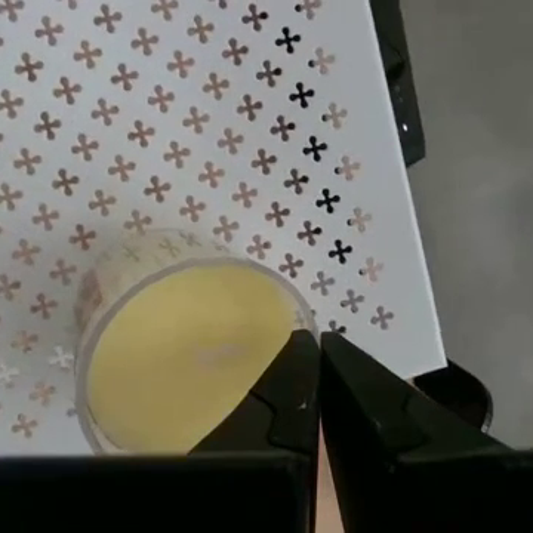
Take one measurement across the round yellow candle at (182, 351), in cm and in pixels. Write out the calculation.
True span ≈ 5.4 cm
Edge pixels: (112, 440), (248, 268)
Apparent span = √((248 - 112)² + (440 - 268)²) = 219 px
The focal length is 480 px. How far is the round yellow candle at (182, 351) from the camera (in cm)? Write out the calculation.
Depth = focal length × true span / apparent span = 480 × 5.4 / 219 = 11.8 cm
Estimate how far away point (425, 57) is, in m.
1.168
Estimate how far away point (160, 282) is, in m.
0.117
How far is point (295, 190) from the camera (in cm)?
13.9
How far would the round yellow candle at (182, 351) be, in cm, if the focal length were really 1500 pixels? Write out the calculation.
Depth = focal length × true span / apparent span = 1500 × 5.4 / 219 = 37.0 cm
